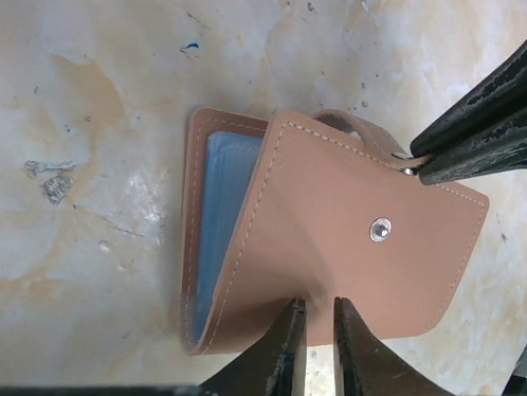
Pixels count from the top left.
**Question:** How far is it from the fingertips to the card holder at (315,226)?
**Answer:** Roughly 2.8 centimeters

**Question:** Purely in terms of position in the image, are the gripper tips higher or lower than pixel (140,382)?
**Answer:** Higher

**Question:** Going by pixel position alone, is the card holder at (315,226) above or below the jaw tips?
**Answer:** Above

